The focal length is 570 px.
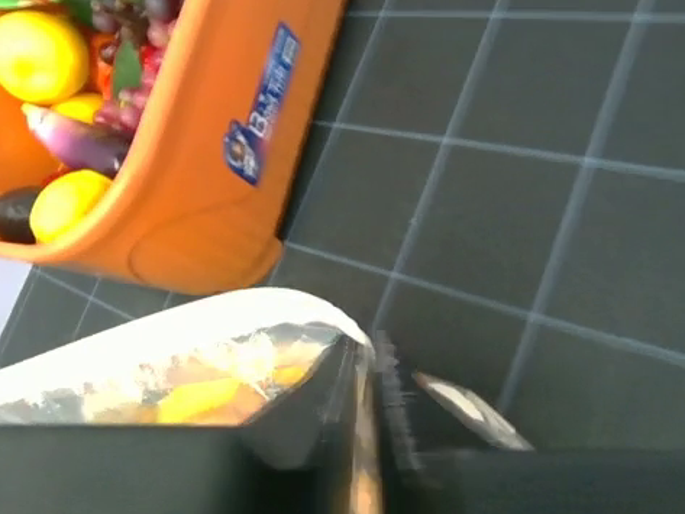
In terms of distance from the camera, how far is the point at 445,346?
1.212 feet

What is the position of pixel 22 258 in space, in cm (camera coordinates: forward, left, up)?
(34.0, 18.7, -0.1)

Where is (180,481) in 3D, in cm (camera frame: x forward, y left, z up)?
(3.3, 0.9, -1.3)

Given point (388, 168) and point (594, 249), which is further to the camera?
point (388, 168)

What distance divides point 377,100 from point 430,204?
0.11m

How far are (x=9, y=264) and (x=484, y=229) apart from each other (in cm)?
54.9

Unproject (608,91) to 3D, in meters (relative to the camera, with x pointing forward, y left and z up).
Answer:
(0.367, -0.175, 0.109)

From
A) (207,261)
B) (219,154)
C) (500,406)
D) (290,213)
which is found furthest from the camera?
(290,213)

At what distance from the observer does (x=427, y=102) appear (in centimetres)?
43.9

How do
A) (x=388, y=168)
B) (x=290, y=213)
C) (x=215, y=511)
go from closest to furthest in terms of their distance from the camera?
(x=215, y=511)
(x=388, y=168)
(x=290, y=213)

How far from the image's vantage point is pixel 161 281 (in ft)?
1.37

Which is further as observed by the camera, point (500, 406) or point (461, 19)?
point (461, 19)

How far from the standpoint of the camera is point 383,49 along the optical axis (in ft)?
1.57

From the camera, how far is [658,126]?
34.4 cm

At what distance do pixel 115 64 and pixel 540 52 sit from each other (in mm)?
324

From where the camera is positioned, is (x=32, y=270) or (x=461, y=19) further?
(x=32, y=270)

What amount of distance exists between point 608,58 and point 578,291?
16.3cm

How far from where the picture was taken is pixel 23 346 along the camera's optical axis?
1.970 ft

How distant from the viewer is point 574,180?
36.0cm

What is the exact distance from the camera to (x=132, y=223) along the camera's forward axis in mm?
340

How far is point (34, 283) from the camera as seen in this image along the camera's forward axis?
24.71 inches

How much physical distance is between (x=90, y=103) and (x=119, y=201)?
22.6 centimetres

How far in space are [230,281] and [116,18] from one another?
0.714 feet
